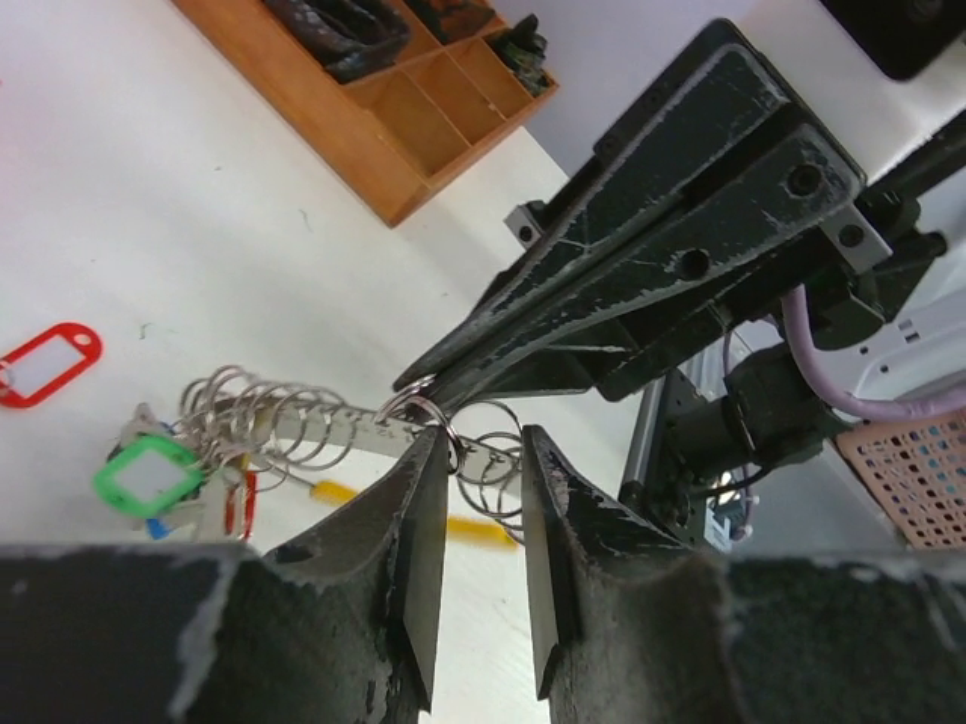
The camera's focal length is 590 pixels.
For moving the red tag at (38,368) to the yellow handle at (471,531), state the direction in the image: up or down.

down

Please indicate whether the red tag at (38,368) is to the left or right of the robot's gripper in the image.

left

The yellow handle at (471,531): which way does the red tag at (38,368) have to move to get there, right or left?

right

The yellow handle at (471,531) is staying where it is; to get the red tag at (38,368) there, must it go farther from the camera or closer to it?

farther

